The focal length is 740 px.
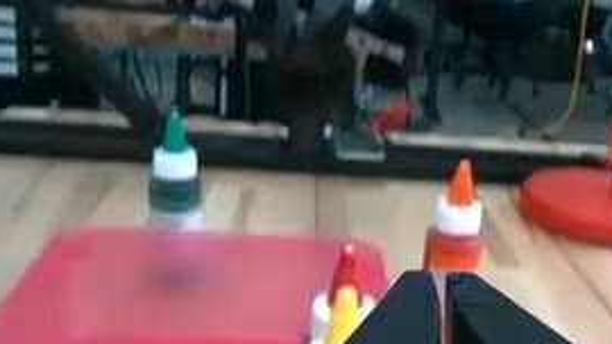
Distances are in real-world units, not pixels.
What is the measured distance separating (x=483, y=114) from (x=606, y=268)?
2890mm

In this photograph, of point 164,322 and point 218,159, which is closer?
point 164,322

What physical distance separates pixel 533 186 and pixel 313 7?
0.281 meters

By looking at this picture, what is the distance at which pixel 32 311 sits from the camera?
39.1cm

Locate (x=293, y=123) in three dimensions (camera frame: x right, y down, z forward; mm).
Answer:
(-11, -50, 769)

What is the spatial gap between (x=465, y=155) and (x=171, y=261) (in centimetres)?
44.2

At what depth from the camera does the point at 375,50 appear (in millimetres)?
593

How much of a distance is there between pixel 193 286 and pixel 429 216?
0.296 m

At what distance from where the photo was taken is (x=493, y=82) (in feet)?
12.076

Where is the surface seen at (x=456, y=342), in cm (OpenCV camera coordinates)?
(1.9, 2.1, 8.9)

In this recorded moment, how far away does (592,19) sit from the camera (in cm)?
364.1

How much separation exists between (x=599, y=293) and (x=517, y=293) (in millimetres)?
66

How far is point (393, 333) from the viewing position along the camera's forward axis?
0.082m

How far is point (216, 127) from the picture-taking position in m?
0.880

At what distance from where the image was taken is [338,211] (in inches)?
26.63

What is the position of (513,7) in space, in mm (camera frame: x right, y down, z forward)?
(1024, -809, 3570)

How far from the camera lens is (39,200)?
672mm

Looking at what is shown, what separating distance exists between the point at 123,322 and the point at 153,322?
0.057 feet

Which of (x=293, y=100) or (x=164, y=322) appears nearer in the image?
(x=164, y=322)

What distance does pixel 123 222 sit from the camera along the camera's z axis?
63.1 centimetres
